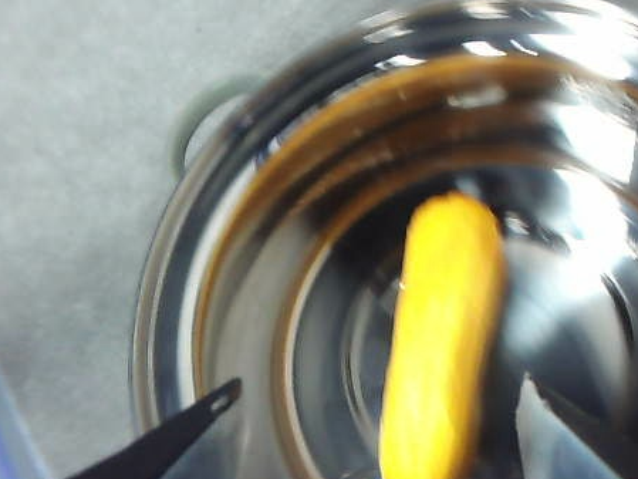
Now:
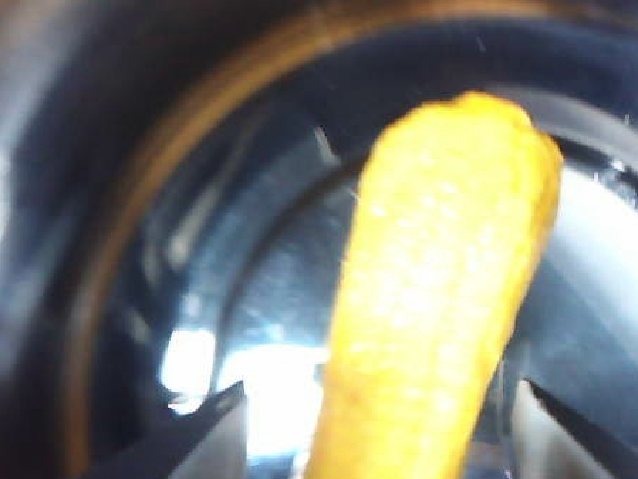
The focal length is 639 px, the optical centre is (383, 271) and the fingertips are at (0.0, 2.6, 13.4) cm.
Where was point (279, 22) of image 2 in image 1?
[364, 190]
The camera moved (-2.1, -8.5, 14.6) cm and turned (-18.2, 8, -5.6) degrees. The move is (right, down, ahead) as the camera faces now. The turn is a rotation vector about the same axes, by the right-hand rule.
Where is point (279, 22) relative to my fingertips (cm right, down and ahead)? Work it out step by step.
Same point in image 1: (364, 190)
Lens distortion: small
With the camera's turn undone = (364, 190) rotated by (18.2, -8, 5.6) degrees = (286, -42)
Disparity in y = -42 - 22 = -64 px
Pixels from centre = -42 - 271 = -313 px
Depth = (focal length * move down - pixels from centre * move ahead) / disparity = (639 * (-8.5) - (-313) * 14.6) / (-64) = (-5431.5 - (-4569.8)) / (-64) = -861.7 / (-64) = 13.5 cm
Right of the camera = (x - centre x) * depth / focal length = (279 - 383) * 13.5 / 639 = -2.2 cm
Down from the camera = (y - centre y) * depth / focal length = (22 - 271) * 13.5 / 639 = -5.3 cm
Offset = (right, down, depth) - fingertips = (-2.2, -5.3, 13.5) - (0.0, 2.6, 13.4) = (-2.2, -7.9, 0.1) cm
Between the fingers? no
